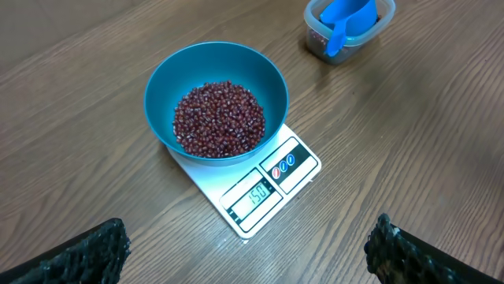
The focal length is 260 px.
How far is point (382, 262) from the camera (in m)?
0.092
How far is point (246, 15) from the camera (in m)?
0.515
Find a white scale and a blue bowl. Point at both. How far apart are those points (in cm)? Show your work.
White scale: at (249, 188), depth: about 33.6 cm
Blue bowl: at (214, 61), depth: about 35.3 cm
Difference in the image plane: about 17.7 cm
Depth difference = 35.3 - 33.6 = 1.7 cm
Distance = sqrt(difference in the image plane^2 + depth difference^2) = sqrt(17.7^2 + 1.7^2) = 17.8 cm
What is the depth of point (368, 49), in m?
0.492
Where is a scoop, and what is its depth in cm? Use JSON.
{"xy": [354, 18], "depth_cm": 39.4}
